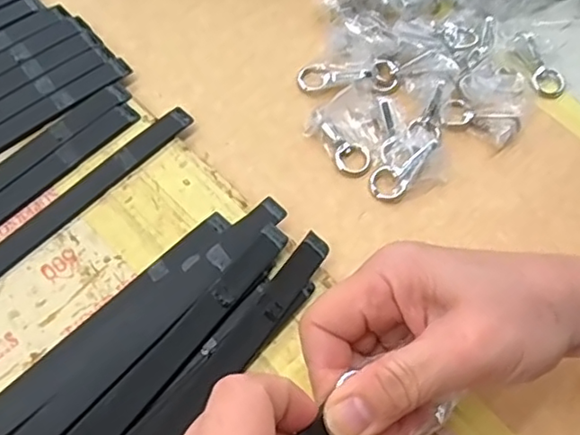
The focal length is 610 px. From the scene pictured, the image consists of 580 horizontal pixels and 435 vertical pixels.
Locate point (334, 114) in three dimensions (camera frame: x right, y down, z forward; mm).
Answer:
(28, -65, 383)

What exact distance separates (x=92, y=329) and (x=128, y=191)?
3.23 inches

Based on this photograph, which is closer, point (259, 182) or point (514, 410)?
point (514, 410)

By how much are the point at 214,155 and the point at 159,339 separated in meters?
0.125

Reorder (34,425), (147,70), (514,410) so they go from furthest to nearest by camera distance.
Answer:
(147,70) > (514,410) > (34,425)

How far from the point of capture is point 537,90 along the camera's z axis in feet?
1.346

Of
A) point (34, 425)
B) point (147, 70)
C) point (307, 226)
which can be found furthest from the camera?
point (147, 70)

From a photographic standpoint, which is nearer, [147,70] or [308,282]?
[308,282]

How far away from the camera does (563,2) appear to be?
453 millimetres

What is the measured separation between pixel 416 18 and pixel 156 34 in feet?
0.577

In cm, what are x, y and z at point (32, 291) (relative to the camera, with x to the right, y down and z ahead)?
(-13.5, 3.9, 32.0)

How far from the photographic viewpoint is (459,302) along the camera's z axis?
0.782 feet

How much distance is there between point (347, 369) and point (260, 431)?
0.214 feet

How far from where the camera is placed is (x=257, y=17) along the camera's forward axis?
431 mm

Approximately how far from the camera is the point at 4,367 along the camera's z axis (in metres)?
0.302

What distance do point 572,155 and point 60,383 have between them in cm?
32.8

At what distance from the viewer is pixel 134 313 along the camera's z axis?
31.1cm

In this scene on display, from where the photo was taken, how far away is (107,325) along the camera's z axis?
0.310 meters

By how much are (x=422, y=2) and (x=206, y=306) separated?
0.836ft

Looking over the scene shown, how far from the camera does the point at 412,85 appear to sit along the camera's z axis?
1.301 feet

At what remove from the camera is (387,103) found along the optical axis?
380mm

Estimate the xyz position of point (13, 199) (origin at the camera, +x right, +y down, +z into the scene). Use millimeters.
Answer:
(-156, -10, 343)

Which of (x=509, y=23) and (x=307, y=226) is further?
(x=509, y=23)
